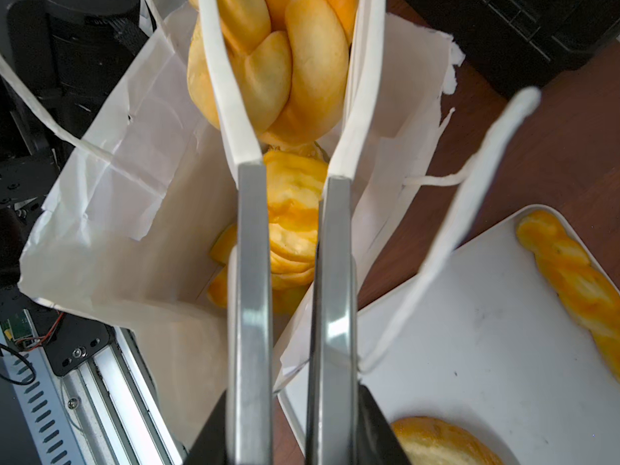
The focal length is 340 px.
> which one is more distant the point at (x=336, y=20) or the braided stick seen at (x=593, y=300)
The braided stick seen at (x=593, y=300) lies farther out.
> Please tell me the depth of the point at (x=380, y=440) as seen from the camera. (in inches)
It's roughly 3.0 inches from the lens.
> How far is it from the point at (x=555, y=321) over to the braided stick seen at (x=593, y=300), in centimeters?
Best guess: 4.2 centimeters.
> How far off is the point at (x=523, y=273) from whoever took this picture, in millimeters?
400 millimeters or so.
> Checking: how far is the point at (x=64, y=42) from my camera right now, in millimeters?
Roughly 176 millimeters from the viewpoint.
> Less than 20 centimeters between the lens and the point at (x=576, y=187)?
No.
